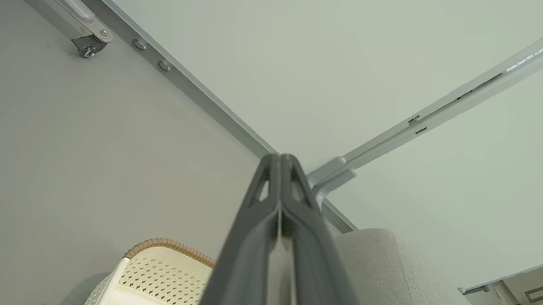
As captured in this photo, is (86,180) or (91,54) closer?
(86,180)

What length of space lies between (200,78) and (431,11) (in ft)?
2.007

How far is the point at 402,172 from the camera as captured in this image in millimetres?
1001

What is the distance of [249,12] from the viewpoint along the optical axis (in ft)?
2.372

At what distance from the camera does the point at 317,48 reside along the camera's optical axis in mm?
767

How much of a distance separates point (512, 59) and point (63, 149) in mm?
1055

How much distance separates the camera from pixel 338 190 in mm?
1071

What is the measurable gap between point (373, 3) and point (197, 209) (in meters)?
0.642

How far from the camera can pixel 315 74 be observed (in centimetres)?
81.2

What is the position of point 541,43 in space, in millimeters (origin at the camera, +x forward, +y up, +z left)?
(717, 275, -678)

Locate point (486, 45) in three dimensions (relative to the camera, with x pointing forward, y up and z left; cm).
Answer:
(73.0, 27.0, -54.1)

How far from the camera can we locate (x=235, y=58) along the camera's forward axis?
0.799 meters

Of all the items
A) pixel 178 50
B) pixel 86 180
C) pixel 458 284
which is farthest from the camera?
pixel 458 284

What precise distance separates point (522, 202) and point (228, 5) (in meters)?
1.178

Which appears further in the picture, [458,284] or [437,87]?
[458,284]

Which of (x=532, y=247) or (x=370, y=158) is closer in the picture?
(x=370, y=158)

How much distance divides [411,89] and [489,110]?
0.244 metres

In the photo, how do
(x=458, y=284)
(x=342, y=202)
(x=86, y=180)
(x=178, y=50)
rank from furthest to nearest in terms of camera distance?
1. (x=458, y=284)
2. (x=342, y=202)
3. (x=178, y=50)
4. (x=86, y=180)

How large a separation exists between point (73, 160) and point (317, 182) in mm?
721

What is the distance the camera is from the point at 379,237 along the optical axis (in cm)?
70.1

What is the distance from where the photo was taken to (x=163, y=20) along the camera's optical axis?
0.748 m

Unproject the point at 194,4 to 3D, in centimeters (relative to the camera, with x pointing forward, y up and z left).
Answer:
(72.1, 36.4, 18.9)

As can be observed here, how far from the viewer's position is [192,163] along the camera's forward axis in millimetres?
776
